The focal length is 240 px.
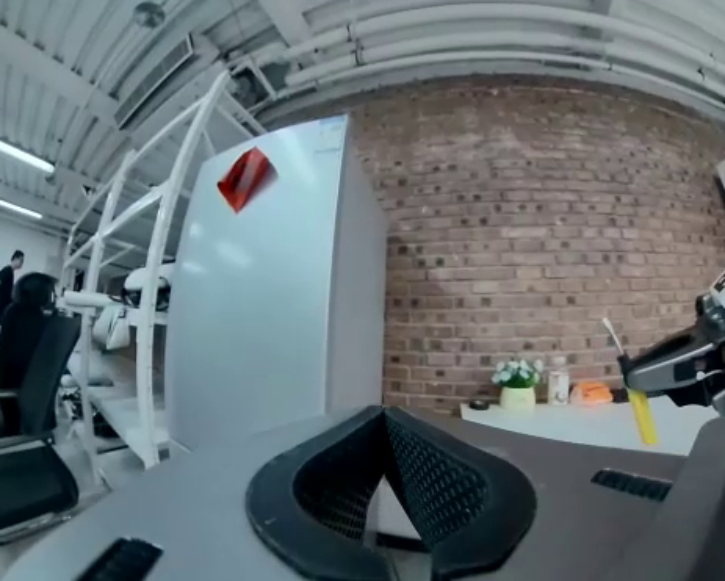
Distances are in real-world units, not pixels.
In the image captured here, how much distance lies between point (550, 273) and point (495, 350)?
38.8 cm

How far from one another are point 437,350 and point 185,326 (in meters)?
0.85

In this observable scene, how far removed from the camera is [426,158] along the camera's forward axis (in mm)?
1046

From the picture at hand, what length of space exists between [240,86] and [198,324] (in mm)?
1668

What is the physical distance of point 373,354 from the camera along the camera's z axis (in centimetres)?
75.0

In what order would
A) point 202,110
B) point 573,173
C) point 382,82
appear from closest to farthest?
1. point 202,110
2. point 573,173
3. point 382,82

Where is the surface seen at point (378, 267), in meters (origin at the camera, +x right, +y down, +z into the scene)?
(0.055, -0.083, 0.828)

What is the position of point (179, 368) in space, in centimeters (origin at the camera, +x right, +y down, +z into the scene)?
(-47.4, 20.0, 51.5)

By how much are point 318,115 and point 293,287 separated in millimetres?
1465

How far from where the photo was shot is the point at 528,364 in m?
0.71

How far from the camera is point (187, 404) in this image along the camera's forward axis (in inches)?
19.28

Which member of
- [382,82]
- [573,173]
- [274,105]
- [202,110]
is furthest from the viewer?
[274,105]

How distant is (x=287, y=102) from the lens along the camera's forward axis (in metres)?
1.47

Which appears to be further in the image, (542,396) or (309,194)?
(542,396)

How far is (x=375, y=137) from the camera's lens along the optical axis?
3.828ft

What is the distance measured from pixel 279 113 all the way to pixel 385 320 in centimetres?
167.5

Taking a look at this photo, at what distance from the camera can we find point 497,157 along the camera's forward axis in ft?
3.05

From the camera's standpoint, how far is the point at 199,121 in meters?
0.65

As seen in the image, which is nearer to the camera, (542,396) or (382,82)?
(542,396)

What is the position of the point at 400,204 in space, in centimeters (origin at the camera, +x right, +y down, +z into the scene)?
(17.2, -40.1, 105.4)

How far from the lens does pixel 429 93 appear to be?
110.6 centimetres

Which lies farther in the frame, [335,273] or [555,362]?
[555,362]

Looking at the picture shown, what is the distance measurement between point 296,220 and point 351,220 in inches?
5.40
